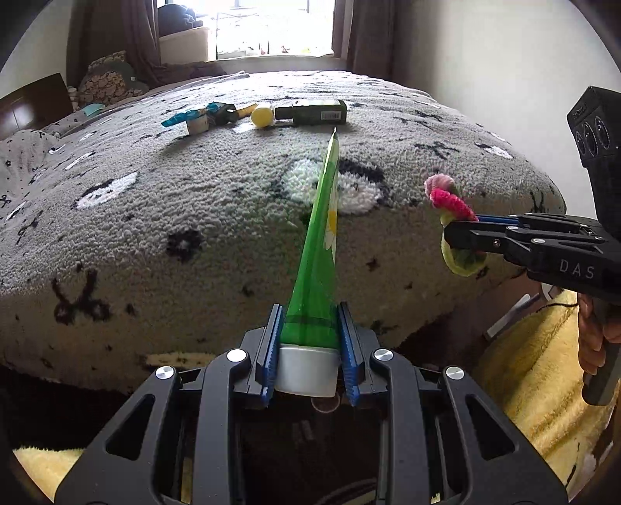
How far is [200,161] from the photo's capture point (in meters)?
0.227

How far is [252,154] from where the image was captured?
0.763 feet

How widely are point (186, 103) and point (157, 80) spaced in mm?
1193

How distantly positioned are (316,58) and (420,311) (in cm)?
189.8

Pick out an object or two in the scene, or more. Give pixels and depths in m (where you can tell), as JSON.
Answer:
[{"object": "scrunchie", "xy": [450, 202], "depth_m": 0.137}, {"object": "small white jar", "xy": [196, 125], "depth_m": 0.294}, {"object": "yellow rug", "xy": [543, 369]}, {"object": "grey patterned blanket", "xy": [194, 202], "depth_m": 0.176}, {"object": "green daisy-print cream tube", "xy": [322, 241], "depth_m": 0.115}, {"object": "yellow bottle", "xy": [262, 115], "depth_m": 0.291}]

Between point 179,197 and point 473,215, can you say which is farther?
point 179,197

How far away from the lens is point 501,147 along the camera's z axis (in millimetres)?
353

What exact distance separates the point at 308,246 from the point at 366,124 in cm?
29.9

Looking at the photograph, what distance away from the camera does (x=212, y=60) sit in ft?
4.167

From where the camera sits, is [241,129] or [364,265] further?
[241,129]

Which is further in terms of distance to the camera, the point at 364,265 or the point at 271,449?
the point at 271,449

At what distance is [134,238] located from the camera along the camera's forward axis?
0.153 meters

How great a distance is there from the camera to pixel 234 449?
42 mm

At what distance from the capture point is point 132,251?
5.77 inches

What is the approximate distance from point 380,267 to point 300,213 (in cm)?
8.0

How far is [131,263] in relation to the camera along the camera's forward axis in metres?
0.144

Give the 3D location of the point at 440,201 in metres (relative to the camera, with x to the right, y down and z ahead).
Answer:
(0.087, -0.033, 0.142)

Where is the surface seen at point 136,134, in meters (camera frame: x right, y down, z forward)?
(-0.372, -0.246, 0.362)
